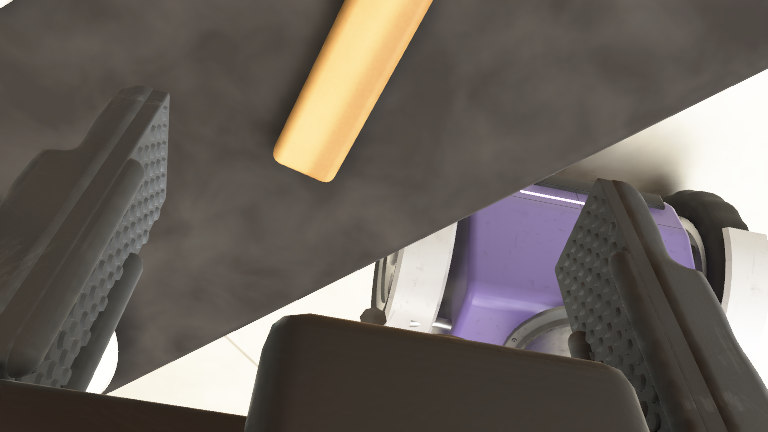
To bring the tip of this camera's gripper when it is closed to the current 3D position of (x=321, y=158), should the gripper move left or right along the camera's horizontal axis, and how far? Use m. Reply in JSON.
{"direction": "left", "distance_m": 0.028}

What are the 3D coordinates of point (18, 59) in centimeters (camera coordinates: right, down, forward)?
(-16.6, -7.1, 31.4)

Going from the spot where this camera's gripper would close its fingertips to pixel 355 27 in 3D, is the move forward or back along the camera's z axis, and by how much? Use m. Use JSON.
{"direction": "forward", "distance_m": 0.130}

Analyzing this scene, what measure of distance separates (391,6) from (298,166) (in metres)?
0.09

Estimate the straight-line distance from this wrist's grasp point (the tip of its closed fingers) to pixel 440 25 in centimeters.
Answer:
16.4

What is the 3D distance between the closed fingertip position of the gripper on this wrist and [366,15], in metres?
0.15

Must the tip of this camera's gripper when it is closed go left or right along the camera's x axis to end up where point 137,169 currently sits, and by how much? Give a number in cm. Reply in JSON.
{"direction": "left", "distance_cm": 4.2}

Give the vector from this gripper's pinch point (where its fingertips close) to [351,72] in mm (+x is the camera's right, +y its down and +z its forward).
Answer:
(-13, -56, 141)

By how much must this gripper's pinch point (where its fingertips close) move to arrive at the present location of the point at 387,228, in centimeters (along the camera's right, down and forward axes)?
(0.3, 1.3, 20.7)

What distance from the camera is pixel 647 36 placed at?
11.87 inches

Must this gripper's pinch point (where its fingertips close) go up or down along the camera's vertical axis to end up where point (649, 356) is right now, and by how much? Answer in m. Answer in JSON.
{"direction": "down", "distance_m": 0.030}

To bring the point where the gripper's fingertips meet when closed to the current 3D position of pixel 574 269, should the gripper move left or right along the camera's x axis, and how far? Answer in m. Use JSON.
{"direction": "right", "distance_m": 0.045}

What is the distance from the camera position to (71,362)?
0.366ft

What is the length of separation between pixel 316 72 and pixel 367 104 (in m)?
0.03

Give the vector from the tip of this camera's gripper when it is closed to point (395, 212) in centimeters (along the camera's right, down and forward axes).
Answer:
(0.7, 0.5, 20.1)

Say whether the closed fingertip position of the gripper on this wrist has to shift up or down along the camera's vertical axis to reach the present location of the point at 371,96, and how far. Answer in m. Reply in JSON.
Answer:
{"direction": "up", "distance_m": 0.046}

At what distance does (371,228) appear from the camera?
0.36 meters

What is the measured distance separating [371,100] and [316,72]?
0.089 ft

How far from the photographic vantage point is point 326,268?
38.2 cm

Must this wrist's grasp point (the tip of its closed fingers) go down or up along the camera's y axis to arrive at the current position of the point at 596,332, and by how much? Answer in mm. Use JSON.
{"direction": "down", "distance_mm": 30}
